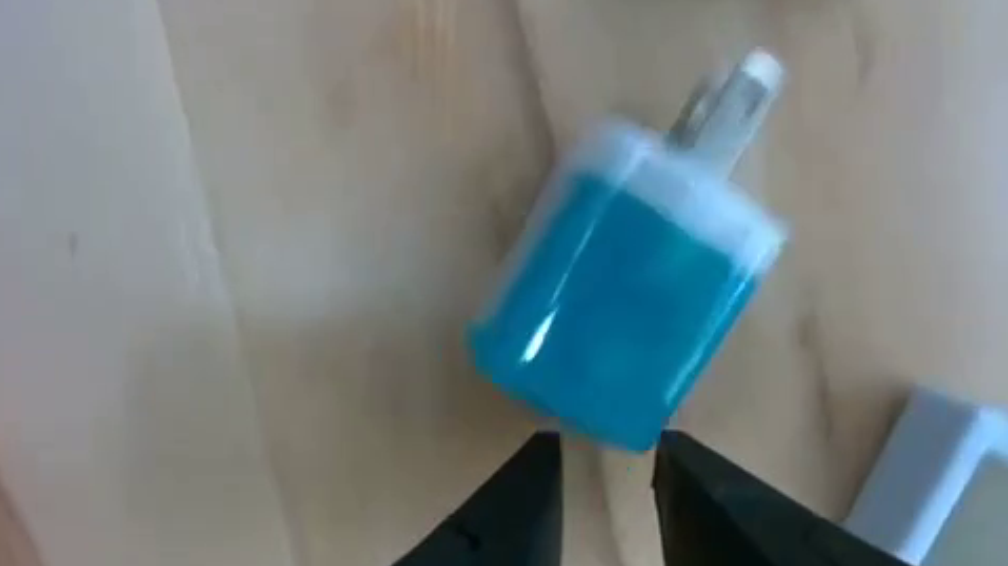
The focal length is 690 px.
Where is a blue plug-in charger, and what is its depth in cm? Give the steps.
Pixel: (640, 259)
Endpoints: (555, 170), (750, 295)
Apparent span = sqrt((750 - 555)^2 + (295 - 170)^2) = 232 px
Actual span: about 3.0 cm
Distance from the camera = focal length * actual span / apparent span = 690 * 3.0 / 232 = 8.9 cm
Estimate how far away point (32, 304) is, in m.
0.110
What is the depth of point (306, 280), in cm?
11.2
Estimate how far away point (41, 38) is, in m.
0.103
